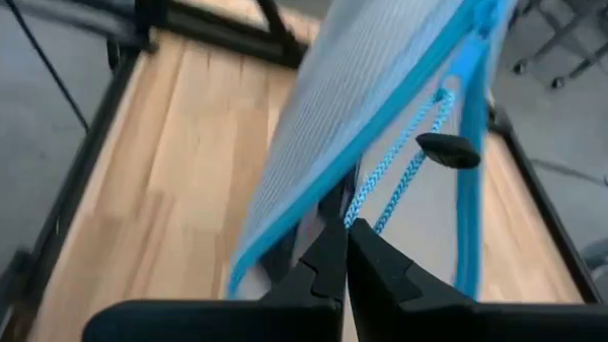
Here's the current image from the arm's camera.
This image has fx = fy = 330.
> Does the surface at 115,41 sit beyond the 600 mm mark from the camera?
No.
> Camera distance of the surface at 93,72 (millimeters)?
About 1266 mm.
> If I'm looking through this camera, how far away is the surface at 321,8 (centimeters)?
About 220.7 cm.
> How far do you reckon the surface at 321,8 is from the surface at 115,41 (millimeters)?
About 2016 mm.
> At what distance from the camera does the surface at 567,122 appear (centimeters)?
About 286.4 cm.
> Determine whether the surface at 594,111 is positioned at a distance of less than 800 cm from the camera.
Yes.
